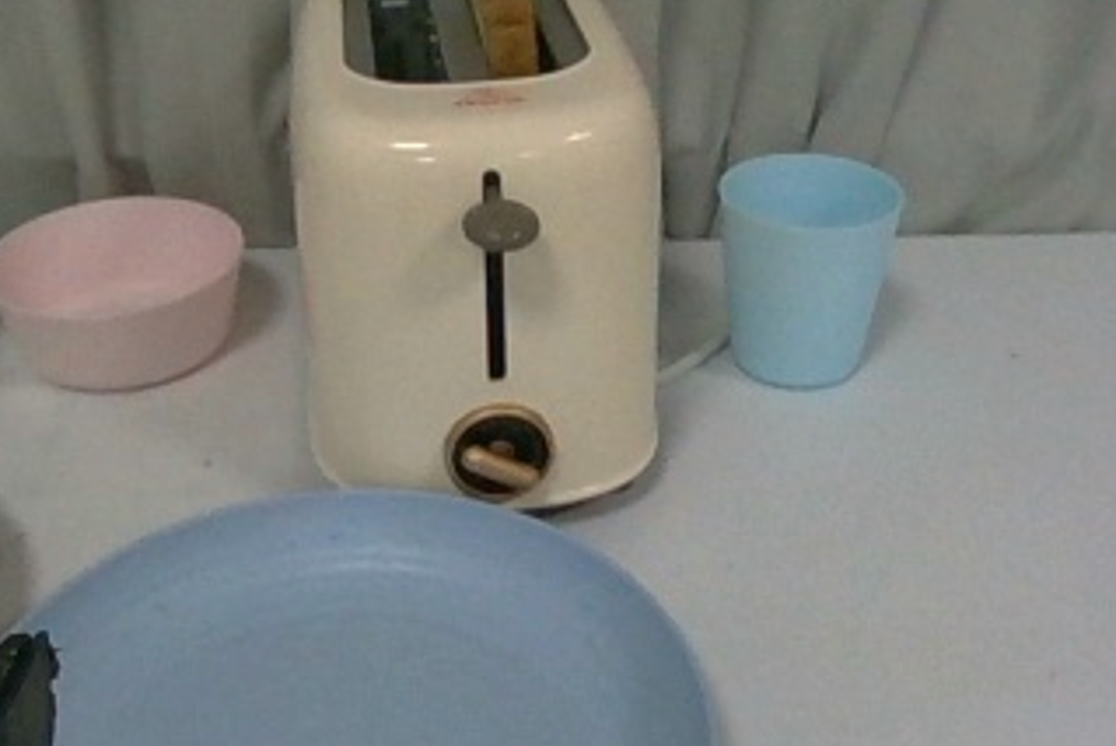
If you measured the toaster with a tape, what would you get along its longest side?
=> That's around 19 cm.
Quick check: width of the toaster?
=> My estimate is 12 cm.
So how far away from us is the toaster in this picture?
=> I'd estimate 45 cm.
